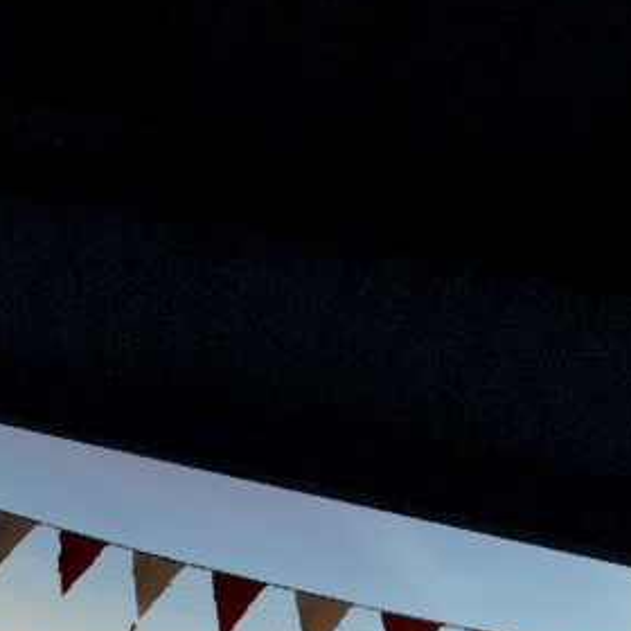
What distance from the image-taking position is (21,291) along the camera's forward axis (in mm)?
3885

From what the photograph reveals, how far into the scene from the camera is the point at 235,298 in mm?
3634

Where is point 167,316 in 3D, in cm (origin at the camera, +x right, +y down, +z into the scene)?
(-80, 1, 385)

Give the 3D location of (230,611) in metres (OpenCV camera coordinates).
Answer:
(-0.48, 1.72, 3.96)

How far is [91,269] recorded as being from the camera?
142 inches

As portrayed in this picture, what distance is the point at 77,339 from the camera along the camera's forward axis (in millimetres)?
4202

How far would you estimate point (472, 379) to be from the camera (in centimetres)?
388

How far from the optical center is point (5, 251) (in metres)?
3.60

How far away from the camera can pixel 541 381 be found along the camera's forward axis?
3.80m

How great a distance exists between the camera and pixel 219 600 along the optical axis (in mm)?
3993

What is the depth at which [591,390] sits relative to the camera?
3.80m
